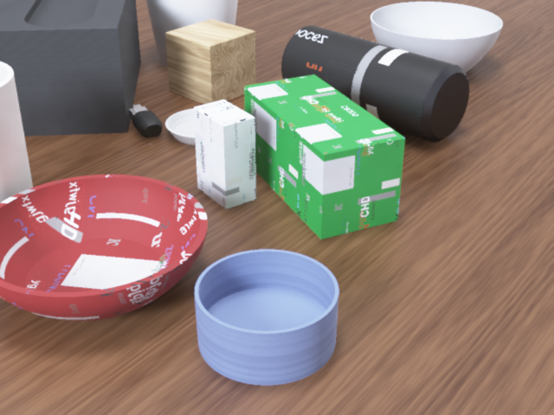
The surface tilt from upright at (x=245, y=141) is 0 degrees.
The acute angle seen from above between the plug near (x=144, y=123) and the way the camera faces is 26 degrees.
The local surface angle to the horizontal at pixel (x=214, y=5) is 82 degrees.
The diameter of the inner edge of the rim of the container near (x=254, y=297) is 5.9 centimetres.
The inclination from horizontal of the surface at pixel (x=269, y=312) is 0 degrees.
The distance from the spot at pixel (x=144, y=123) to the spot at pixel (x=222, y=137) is 11.8 centimetres.
